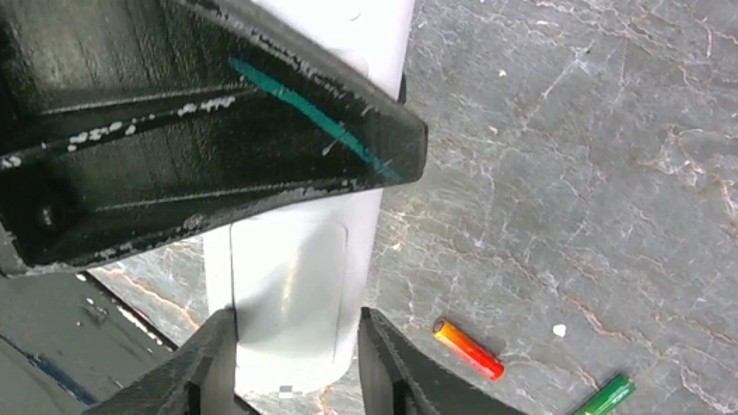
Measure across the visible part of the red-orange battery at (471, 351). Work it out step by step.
Physical size ~ 4.4 cm
Endpoints: (437, 325), (502, 375)
Size in pixels = sqrt((502 - 437)**2 + (375 - 325)**2) = 82 px
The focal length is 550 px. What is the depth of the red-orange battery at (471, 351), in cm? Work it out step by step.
Distance from the camera = focal length * physical size / size in pixels = 550 * 4.4 / 82 = 29.5 cm
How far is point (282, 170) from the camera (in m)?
0.107
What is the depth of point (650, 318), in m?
0.284
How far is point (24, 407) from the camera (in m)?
0.320
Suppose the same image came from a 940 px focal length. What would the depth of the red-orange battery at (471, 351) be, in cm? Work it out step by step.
Distance from the camera = focal length * physical size / size in pixels = 940 * 4.4 / 82 = 50.4 cm
